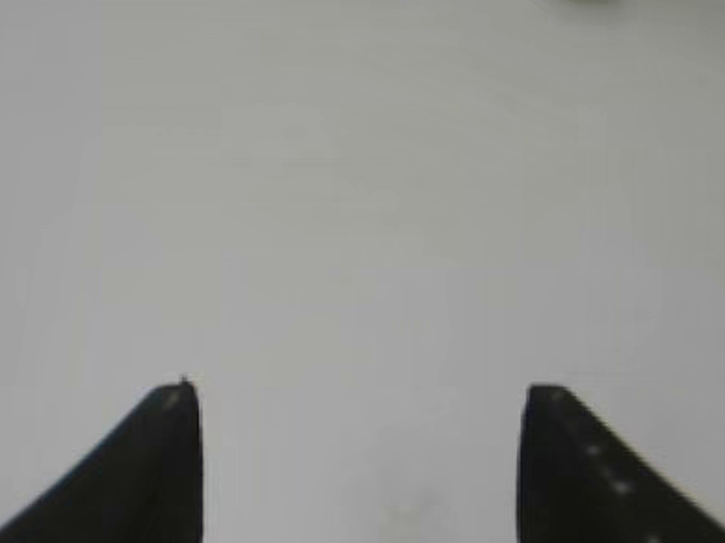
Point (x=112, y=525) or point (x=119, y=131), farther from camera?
point (x=119, y=131)
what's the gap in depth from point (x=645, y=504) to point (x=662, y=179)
approximately 35.1cm
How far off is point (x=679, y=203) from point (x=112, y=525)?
approximately 39.1cm
